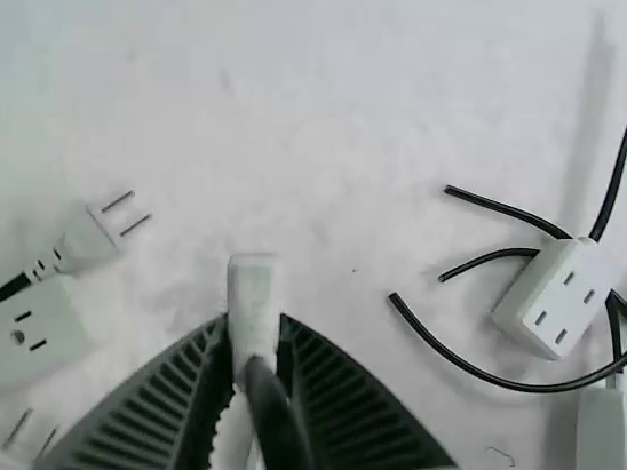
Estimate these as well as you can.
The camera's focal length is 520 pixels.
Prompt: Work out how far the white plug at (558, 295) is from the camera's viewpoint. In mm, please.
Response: The z-distance from the camera to the white plug at (558, 295) is 218 mm.

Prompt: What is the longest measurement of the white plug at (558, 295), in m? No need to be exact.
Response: The span of the white plug at (558, 295) along its longest direction is 0.05 m.

